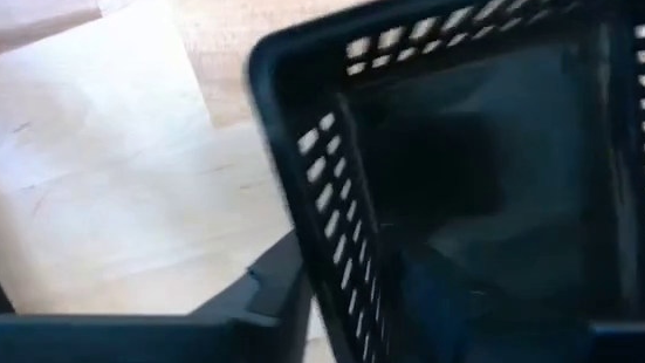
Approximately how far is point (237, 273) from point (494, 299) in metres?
0.10

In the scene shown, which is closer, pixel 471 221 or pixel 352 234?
pixel 352 234

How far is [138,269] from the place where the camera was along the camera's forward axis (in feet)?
0.49

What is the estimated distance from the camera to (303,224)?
79mm

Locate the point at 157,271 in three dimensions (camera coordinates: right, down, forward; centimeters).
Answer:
(-6.6, 3.6, 15.0)

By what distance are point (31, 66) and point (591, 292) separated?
21.6cm

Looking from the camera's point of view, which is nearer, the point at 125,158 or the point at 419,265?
the point at 419,265

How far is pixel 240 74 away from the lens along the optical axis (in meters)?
0.12

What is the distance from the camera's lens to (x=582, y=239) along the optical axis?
0.14m

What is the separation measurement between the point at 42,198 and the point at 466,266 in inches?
6.35

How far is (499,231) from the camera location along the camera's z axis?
0.14m

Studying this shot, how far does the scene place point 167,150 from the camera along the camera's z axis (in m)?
0.13

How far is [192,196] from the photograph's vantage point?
14.0cm

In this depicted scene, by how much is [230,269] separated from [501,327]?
4.45 inches

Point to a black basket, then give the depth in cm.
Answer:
(491,196), 13.1 cm

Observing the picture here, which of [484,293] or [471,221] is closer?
[484,293]

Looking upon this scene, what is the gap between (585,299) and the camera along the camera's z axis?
14.2cm

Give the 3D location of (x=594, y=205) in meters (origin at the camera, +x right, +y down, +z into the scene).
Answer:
(0.094, 0.008, 0.131)
